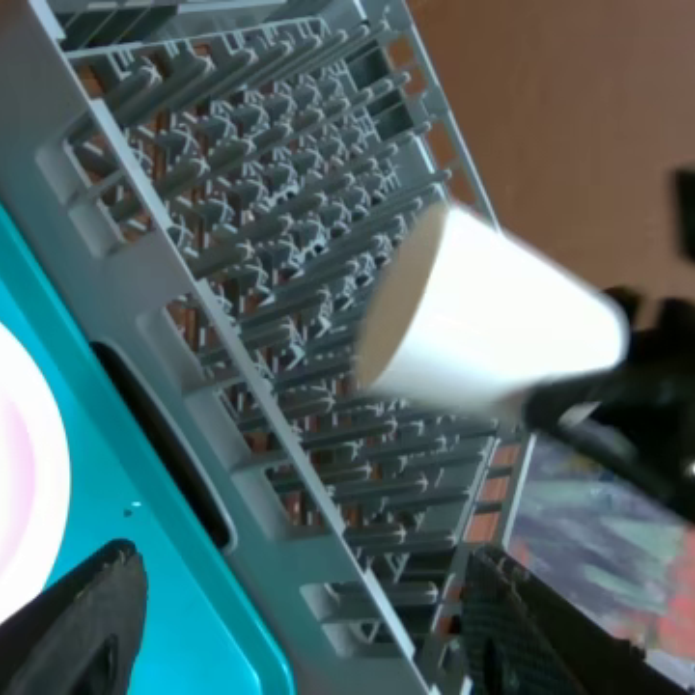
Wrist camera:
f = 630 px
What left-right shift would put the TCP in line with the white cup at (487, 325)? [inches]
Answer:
right by 2.5 in
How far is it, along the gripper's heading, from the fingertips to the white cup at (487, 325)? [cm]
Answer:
13.0 cm
